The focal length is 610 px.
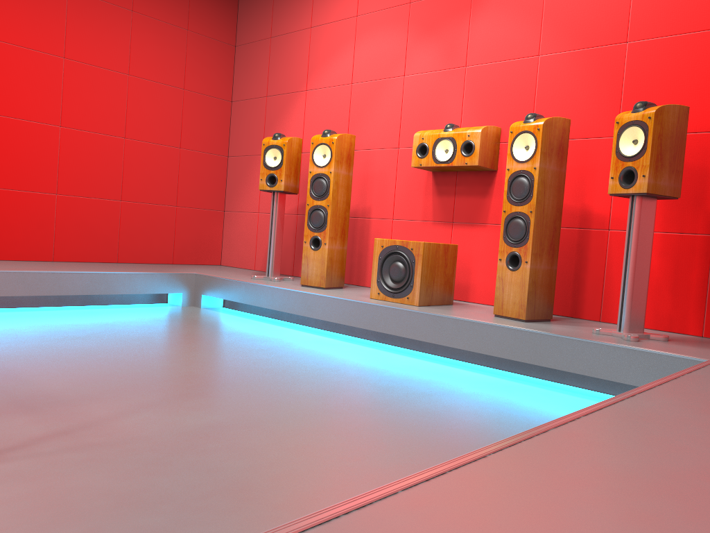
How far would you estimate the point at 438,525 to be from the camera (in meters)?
0.78

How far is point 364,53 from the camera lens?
4539 mm

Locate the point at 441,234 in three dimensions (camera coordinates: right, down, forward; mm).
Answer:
(569, -213, 4053)

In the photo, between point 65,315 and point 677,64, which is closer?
point 677,64

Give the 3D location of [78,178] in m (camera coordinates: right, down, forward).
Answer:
(-2.10, -0.67, 4.67)

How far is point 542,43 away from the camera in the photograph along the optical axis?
3.60 m

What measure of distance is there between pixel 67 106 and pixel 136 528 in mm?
4121

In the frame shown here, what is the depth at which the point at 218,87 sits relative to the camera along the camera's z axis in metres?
5.51

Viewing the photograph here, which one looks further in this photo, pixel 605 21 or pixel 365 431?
pixel 605 21

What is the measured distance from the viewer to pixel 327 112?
188 inches

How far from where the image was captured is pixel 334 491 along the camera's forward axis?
146 cm

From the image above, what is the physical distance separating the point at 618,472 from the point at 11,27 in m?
4.71

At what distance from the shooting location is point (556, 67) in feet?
11.6

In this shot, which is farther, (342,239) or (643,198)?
(342,239)

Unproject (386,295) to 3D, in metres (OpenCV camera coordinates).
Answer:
(0.18, 0.17, 3.56)

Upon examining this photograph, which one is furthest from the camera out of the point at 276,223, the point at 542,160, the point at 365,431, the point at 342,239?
the point at 276,223

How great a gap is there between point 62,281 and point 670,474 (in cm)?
370

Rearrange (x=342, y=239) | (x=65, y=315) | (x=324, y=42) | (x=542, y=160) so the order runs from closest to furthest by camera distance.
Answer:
(x=542, y=160)
(x=65, y=315)
(x=342, y=239)
(x=324, y=42)

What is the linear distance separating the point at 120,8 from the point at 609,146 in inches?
149

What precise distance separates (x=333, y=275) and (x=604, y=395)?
1.93 metres

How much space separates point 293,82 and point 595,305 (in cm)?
303

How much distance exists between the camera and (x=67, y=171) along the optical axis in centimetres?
461

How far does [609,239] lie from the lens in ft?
10.9
